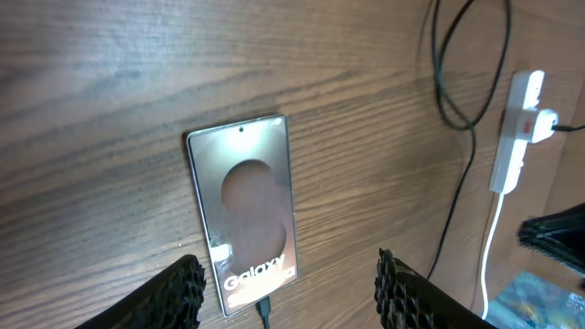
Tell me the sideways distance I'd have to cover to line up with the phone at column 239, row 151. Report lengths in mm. left 39
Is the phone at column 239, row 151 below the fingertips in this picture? no
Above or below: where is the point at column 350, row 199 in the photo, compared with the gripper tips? above
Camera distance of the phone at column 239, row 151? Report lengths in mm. 215
